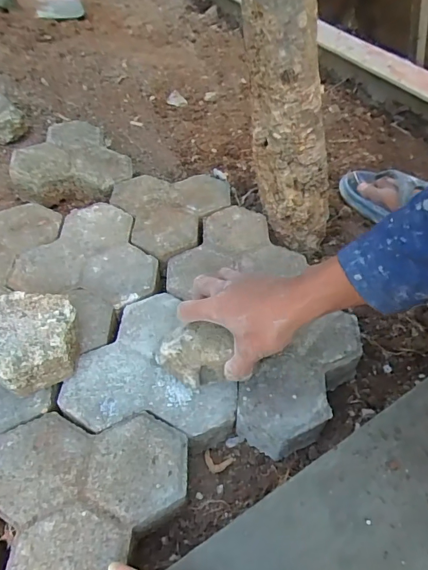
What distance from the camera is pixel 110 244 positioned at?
588 mm

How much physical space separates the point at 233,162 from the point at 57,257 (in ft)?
1.376

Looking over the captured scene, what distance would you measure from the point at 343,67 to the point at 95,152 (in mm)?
665

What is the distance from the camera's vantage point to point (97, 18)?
4.384 ft

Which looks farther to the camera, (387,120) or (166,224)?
(387,120)

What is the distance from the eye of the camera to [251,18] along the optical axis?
18.85 inches

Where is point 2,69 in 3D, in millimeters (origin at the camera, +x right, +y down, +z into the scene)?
(-535, -545, 1046)

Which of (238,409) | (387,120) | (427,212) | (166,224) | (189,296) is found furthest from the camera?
(387,120)

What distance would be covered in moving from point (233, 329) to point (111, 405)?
16.6 centimetres

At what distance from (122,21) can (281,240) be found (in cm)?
110.6

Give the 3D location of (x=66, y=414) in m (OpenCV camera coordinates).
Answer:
(-0.157, 0.138, 0.431)

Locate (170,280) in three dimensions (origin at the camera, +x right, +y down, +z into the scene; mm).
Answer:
(-59, -5, 554)

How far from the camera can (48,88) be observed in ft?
3.301

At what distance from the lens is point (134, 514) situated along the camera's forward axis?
36.2 cm

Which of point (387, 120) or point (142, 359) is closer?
point (142, 359)

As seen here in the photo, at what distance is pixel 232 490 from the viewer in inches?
17.07

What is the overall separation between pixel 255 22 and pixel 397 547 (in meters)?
0.551

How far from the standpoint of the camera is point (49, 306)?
440 millimetres

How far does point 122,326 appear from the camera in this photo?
0.502 metres

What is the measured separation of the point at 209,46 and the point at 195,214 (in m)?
0.827

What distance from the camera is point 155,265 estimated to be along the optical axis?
571mm

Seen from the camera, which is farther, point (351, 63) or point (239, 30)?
point (239, 30)

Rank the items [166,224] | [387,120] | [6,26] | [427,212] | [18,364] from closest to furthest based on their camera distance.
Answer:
[427,212]
[18,364]
[166,224]
[387,120]
[6,26]
